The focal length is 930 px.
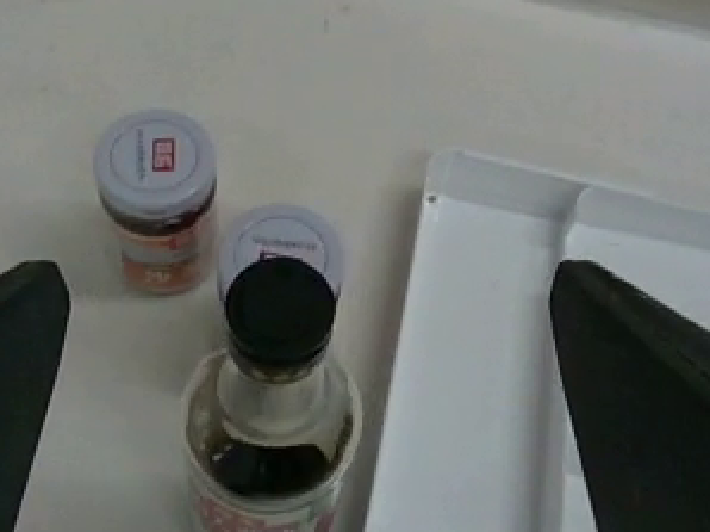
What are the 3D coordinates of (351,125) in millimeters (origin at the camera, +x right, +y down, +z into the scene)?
(-2, -93, 608)

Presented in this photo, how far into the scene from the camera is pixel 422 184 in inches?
22.42

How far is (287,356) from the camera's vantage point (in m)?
0.255

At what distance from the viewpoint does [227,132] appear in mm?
595

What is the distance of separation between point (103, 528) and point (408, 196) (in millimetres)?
262

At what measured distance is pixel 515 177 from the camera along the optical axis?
56.1 centimetres

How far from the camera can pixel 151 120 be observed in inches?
18.73

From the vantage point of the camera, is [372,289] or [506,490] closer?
[506,490]

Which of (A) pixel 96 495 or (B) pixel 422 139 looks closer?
(A) pixel 96 495

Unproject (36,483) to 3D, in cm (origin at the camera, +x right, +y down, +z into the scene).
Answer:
(-16.1, 10.9, 47.6)

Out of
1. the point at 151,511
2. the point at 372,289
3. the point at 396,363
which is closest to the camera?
the point at 151,511

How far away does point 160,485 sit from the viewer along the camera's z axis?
0.483 metres

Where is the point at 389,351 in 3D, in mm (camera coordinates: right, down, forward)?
(19, 48, 533)

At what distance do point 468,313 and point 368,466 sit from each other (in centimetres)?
10.8

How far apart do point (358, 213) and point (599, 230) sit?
0.150 m

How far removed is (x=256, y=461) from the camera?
31.7 cm

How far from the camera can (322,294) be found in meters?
0.259

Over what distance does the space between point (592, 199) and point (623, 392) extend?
1.511 feet

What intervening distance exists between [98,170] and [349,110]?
0.207m

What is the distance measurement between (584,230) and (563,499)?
0.551 feet

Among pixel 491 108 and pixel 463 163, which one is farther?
pixel 491 108

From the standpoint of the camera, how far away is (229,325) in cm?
25.3

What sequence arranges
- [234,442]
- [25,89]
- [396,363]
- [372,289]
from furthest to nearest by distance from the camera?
[25,89] → [372,289] → [396,363] → [234,442]
